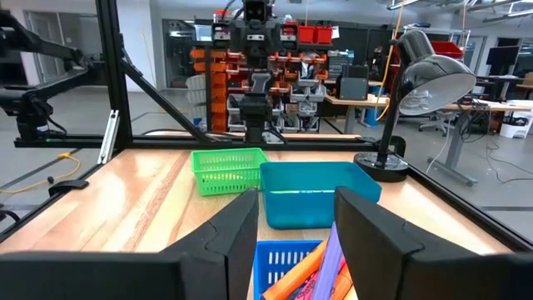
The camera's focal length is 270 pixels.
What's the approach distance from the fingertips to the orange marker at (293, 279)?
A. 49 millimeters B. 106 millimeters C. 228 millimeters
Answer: B.
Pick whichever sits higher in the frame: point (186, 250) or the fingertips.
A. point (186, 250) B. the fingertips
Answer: B.
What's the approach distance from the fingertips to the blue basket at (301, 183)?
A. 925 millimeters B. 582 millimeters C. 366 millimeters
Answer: C.
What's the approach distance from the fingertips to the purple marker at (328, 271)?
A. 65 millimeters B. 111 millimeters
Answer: B.
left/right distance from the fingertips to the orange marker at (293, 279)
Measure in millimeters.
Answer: Right 15 millimeters.
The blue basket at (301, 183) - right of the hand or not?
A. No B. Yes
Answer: B.
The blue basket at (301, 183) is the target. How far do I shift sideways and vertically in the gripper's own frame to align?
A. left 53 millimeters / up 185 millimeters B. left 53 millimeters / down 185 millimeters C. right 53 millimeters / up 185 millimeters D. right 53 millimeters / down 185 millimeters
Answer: D.
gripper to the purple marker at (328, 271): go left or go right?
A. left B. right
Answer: B.
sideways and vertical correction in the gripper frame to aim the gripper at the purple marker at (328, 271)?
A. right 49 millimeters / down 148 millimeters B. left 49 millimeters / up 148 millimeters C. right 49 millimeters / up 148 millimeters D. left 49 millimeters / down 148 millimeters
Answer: A.
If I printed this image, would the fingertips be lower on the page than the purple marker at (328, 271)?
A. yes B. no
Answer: B.
